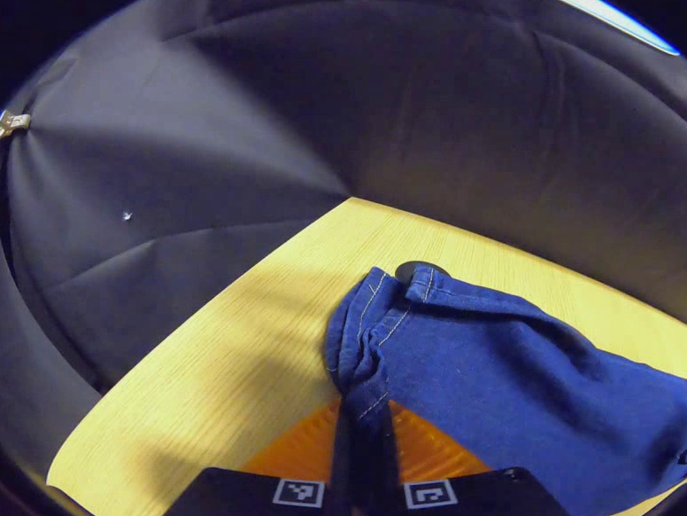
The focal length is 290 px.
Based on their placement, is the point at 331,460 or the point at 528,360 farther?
the point at 528,360

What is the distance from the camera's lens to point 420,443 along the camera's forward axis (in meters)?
0.085

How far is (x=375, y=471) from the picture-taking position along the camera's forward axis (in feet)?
0.243

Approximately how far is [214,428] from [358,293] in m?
0.150

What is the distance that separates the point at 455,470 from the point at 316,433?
0.059 m

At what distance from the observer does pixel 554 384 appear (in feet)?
0.427

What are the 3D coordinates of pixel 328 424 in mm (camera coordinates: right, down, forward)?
(-9, 83, 106)

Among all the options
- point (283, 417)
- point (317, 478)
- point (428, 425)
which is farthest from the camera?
point (283, 417)

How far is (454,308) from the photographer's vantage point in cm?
19.7

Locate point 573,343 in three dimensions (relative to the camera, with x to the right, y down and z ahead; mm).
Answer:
(171, 68, 150)

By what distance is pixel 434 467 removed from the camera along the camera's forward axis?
0.067m

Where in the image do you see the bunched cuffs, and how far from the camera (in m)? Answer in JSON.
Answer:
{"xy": [366, 350], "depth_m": 0.167}

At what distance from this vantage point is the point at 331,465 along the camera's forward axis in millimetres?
74

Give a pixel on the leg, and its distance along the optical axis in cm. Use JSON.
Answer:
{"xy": [521, 394], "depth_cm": 13.9}

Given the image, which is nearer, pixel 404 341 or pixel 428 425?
pixel 428 425

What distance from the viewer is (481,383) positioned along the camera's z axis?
15.1cm

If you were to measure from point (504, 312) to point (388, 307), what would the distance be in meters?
0.089

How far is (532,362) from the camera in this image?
147 millimetres
